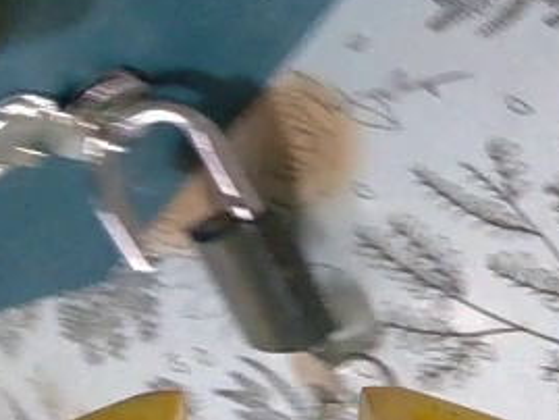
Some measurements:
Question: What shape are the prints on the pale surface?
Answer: They are shaped like leafy branches.

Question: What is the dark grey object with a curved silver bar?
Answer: It is a padlock.

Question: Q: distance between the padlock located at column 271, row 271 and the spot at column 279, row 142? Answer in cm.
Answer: 3 centimetres

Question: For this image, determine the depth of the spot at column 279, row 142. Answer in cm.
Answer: 18 centimetres

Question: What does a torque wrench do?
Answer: It tightens a bolt or nut to a set amount of turning force.

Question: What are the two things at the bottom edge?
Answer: Yellow gripper fingertips

